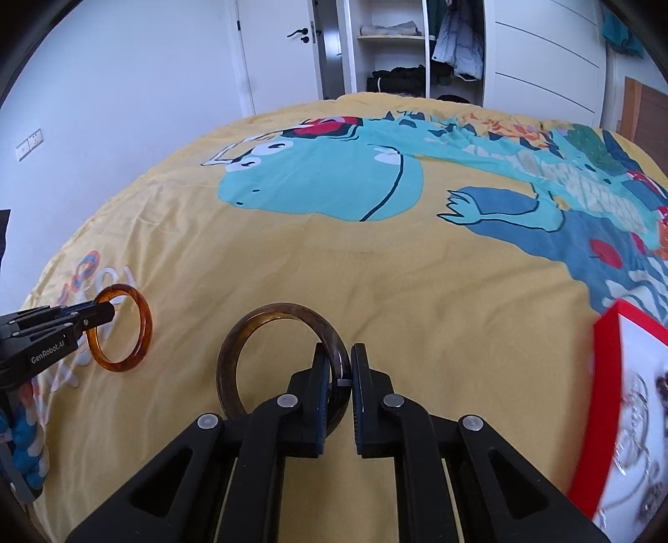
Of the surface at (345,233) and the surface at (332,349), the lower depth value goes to the surface at (332,349).
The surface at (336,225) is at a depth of 0.252 meters.
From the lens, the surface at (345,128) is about 0.473 meters away.
